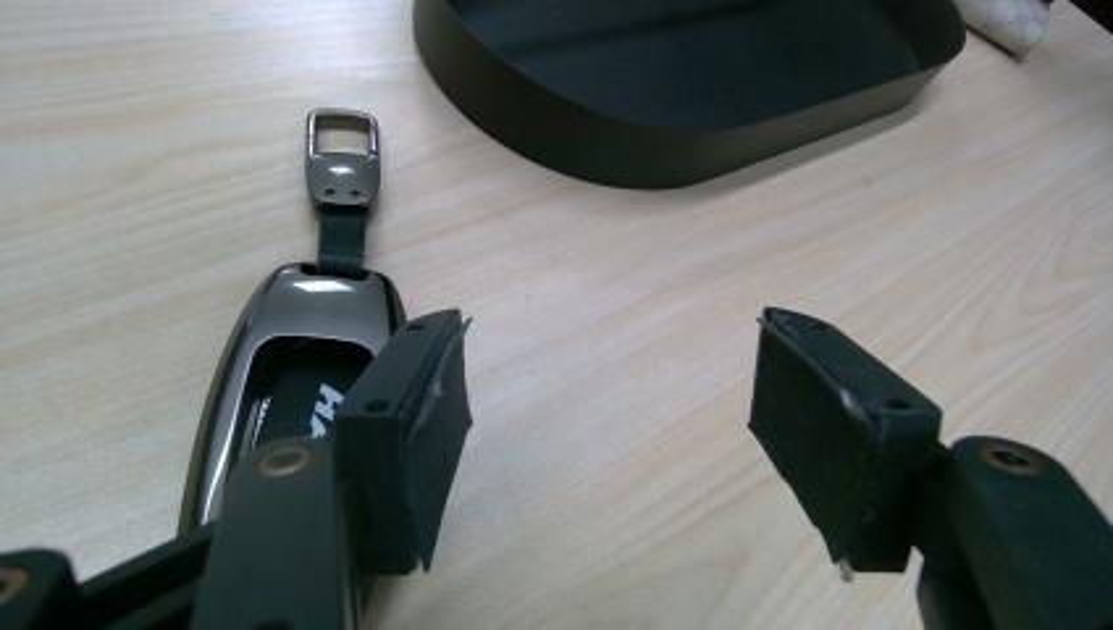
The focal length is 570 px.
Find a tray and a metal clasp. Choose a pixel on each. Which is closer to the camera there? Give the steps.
Tray: pixel (644, 93), depth ~ 23.4 cm
Metal clasp: pixel (342, 171), depth ~ 16.1 cm
Comparison: 16.1 < 23.4
Answer: metal clasp
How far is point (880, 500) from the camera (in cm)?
7.1
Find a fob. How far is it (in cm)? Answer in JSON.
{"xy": [321, 316], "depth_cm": 12.8}
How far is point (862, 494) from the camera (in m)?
0.071
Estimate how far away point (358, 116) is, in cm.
17.8
